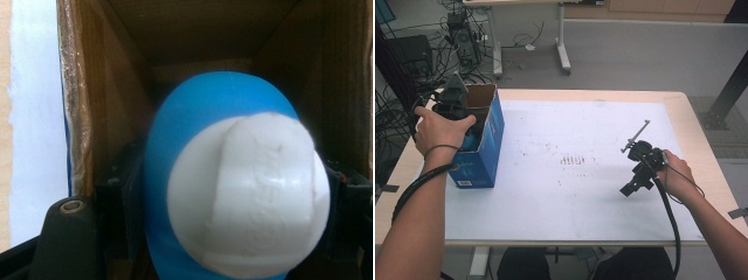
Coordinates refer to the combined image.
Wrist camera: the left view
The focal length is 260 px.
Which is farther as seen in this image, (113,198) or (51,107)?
(51,107)

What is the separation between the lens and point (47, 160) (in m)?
0.257

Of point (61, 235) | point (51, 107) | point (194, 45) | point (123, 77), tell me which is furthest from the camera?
point (51, 107)

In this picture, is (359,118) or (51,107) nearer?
(359,118)

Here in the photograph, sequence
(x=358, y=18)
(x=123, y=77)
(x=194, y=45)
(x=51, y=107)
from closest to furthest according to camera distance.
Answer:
(x=358, y=18) → (x=123, y=77) → (x=194, y=45) → (x=51, y=107)

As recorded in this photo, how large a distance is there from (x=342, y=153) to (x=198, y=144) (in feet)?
0.155

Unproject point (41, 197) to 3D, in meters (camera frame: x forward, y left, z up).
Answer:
(0.260, 0.144, -0.057)

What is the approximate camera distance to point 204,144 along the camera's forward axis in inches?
2.54

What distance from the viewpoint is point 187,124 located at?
7.5 cm

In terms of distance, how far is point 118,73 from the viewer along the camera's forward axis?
12.6 cm

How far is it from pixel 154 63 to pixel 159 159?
16.4cm

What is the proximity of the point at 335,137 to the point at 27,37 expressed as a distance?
0.284 metres

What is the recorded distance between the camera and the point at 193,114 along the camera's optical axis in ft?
0.249

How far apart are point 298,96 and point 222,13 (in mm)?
60

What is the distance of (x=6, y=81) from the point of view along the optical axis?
26.5 cm

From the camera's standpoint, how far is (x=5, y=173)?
26.8 centimetres

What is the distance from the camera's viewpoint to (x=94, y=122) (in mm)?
93

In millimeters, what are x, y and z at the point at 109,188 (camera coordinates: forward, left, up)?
(67, 20, -13)

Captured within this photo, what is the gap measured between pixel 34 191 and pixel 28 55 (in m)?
0.133

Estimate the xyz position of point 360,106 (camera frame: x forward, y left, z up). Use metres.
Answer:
(0.083, -0.058, 0.011)

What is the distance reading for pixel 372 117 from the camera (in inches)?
3.11

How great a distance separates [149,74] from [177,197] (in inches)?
6.71
